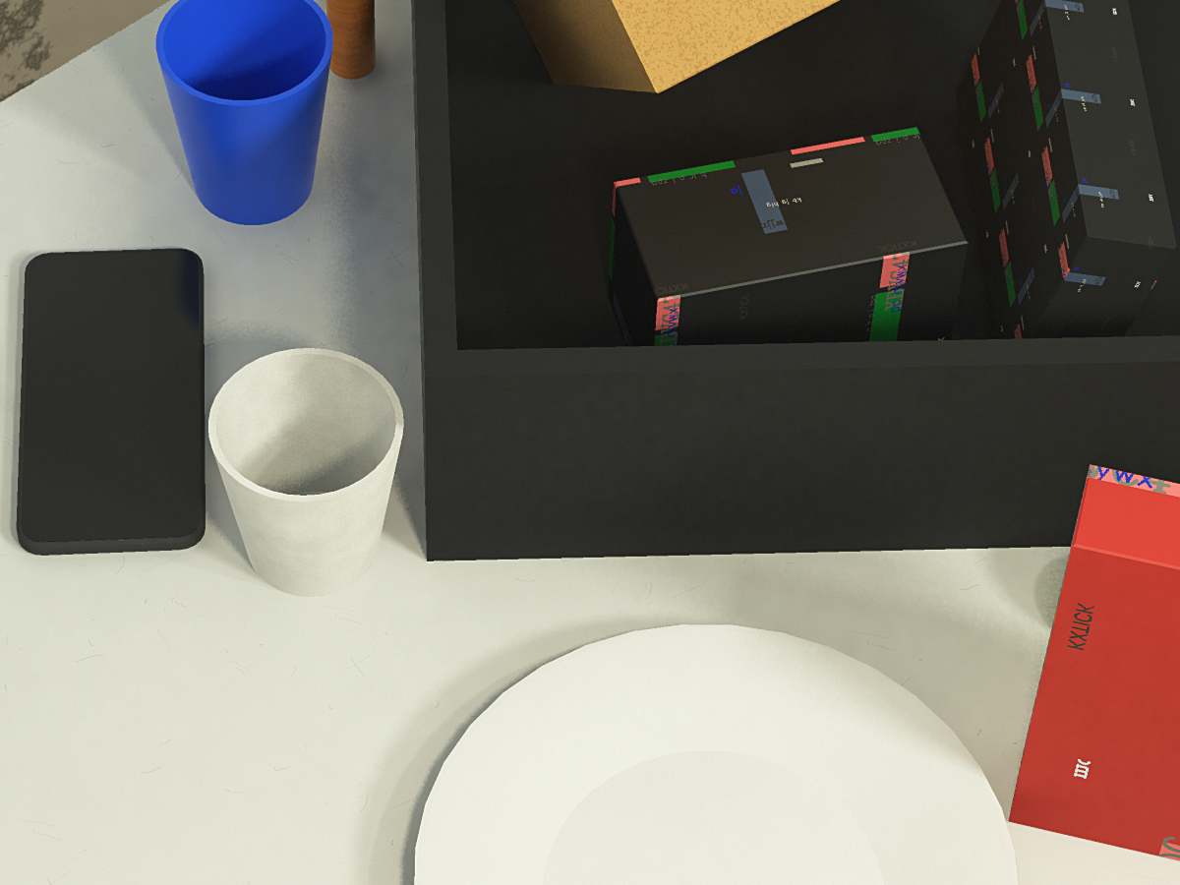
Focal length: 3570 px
the cup at <248, 138> depth estimate (metres): 1.50
direct distance the spot at pixel <601, 42>–the cup at <248, 138> (metres): 0.16
direct distance the box at <789, 249>–the phone at <112, 402> (metres): 0.29
